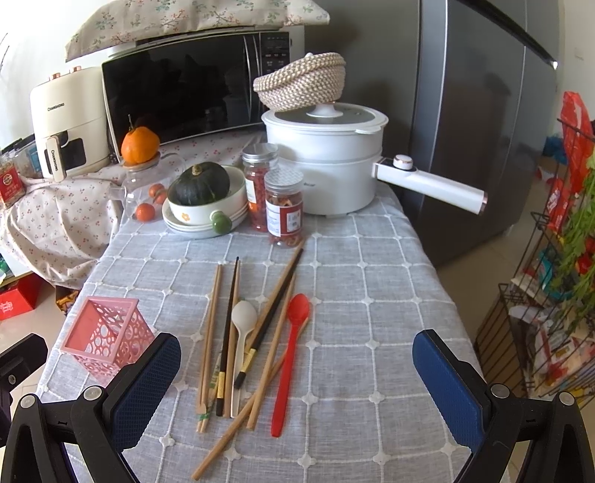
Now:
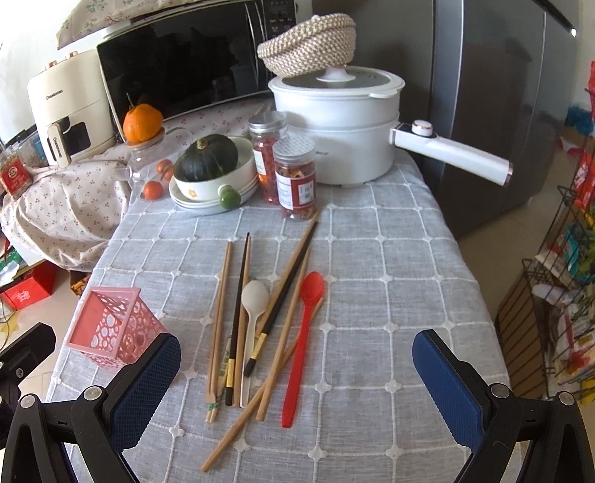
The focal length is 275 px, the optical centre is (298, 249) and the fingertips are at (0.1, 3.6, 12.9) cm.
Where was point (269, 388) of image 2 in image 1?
[259, 400]
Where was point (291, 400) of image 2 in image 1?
[280, 411]
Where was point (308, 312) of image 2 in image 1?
[295, 331]
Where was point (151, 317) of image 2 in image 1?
[145, 329]
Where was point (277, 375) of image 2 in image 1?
[266, 387]
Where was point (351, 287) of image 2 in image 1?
[335, 309]
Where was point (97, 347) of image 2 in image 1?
[92, 354]
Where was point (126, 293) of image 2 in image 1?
[124, 304]
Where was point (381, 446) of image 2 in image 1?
[367, 453]
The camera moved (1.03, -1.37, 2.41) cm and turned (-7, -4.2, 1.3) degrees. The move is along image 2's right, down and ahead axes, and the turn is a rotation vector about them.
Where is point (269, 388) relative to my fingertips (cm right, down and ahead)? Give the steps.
Same point in image 1: (259, 400)
Lens distortion: too large to triangulate
Depth by eye ≈ 24.4 cm
Right of the camera ≈ -2.8 cm
Down from the camera ≈ 13.6 cm
Offset = (right, down, depth) − fingertips = (-2.8, 13.6, 24.4) − (0.1, 3.6, 12.9) = (-2.9, 10.0, 11.5) cm
Between the fingers? no
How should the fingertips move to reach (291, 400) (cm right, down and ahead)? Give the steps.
Same point in image 1: (280, 411)
Lens distortion: too large to triangulate
Depth by eye ≈ 24.2 cm
Right of the camera ≈ -0.7 cm
Down from the camera ≈ 14.9 cm
Offset = (right, down, depth) − fingertips = (-0.7, 14.9, 24.2) − (0.1, 3.6, 12.9) = (-0.8, 11.3, 11.3) cm
Between the fingers? no
